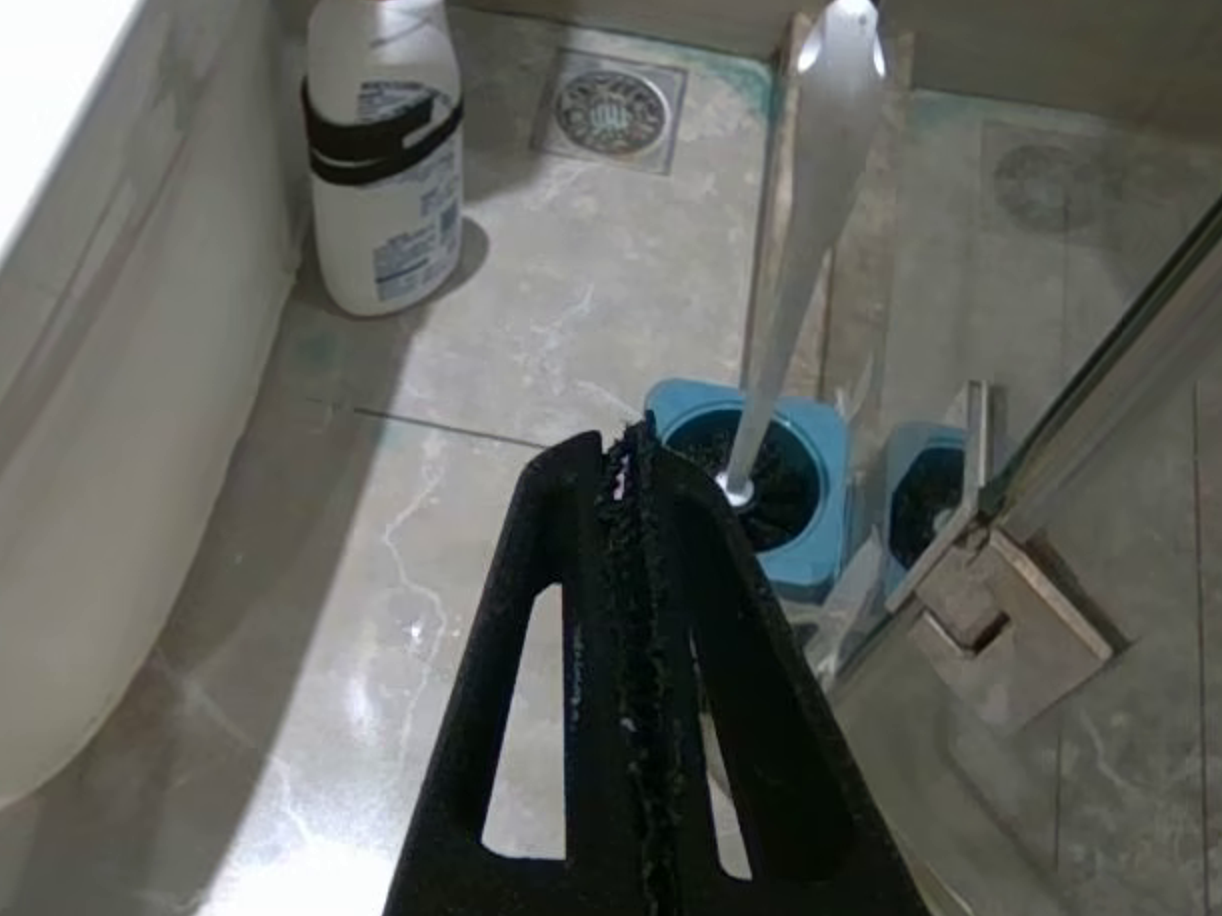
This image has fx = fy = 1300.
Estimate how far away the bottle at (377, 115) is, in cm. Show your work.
Real size ≈ 8.1 cm
Edge pixels: (307, 115), (461, 115)
Size in the image = 461 - 307 = 154 px
Depth = focal length × real size / size in the image = 1300 × 8.1 / 154 = 68.4 cm
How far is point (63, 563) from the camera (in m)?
0.58
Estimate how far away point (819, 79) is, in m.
0.37
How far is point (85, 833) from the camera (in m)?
0.67
